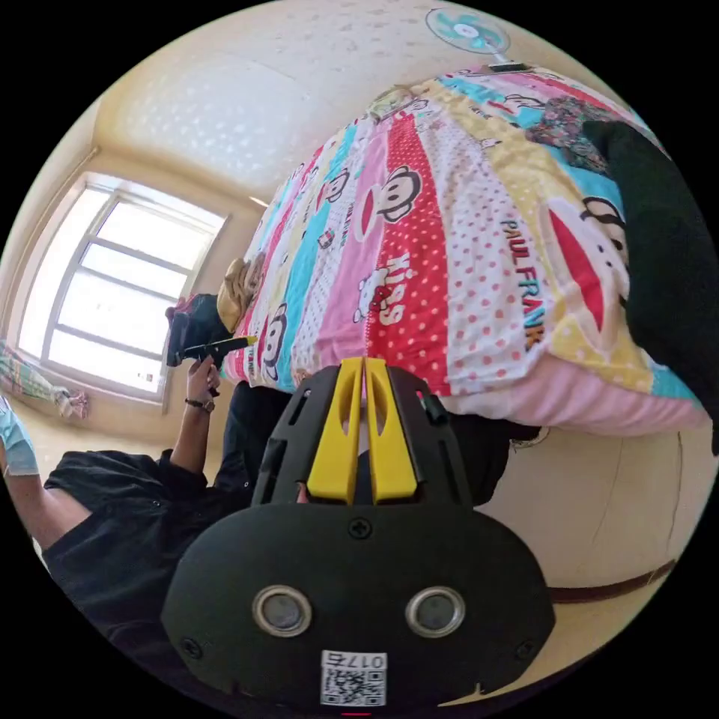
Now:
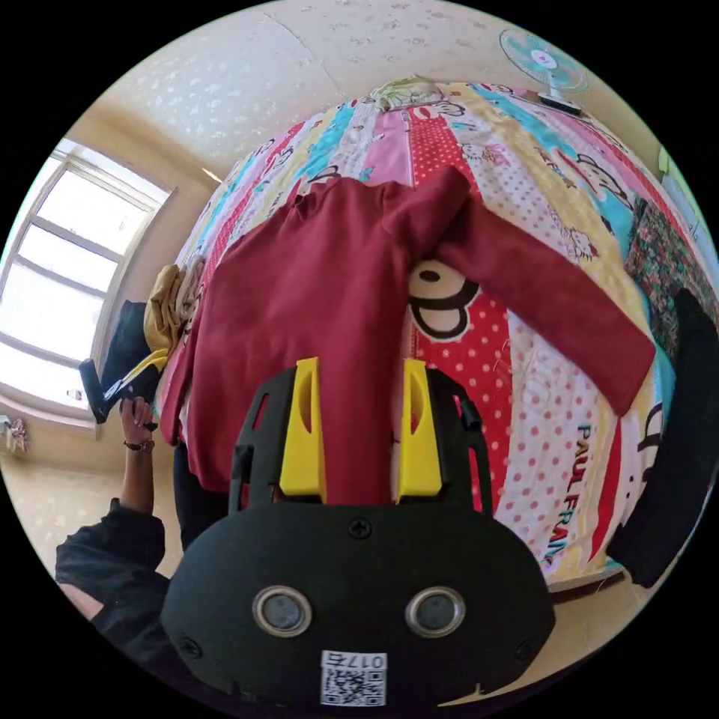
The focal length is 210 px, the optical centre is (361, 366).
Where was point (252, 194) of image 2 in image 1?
[294, 203]
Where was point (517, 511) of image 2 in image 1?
[467, 284]
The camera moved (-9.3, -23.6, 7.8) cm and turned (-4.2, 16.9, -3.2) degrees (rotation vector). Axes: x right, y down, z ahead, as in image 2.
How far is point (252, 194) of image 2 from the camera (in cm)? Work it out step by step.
Same point in image 1: (294, 203)
Lens distortion: too large to triangulate
Depth by eye ~ 52.7 cm
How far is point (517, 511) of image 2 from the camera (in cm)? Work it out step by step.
Same point in image 1: (467, 284)
Lens distortion: too large to triangulate
Depth by eye ~ 13.7 cm
